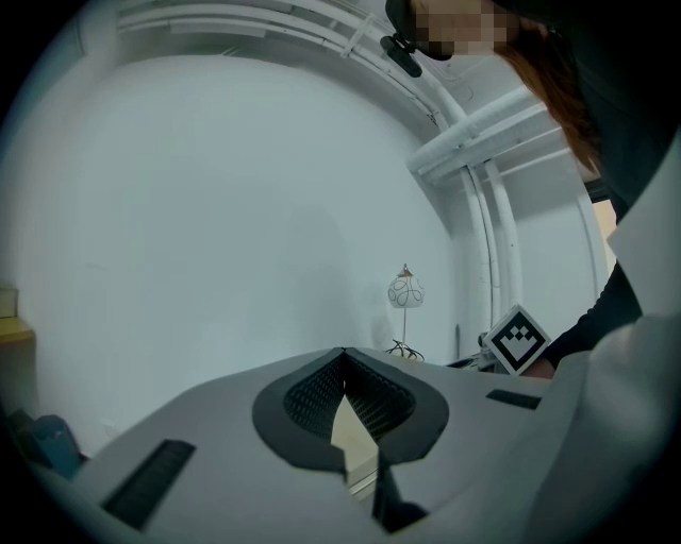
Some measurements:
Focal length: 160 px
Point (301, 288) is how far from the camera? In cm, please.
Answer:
58.3 centimeters from the camera.
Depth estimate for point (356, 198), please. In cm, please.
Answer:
It's roughly 75.9 centimeters from the lens.
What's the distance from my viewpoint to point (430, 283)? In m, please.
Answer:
Approximately 0.975 meters.
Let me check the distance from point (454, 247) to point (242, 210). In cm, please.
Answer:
~150.8 centimeters
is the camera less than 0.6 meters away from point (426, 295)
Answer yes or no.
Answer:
no
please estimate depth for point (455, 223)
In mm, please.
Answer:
Around 1205 millimeters.
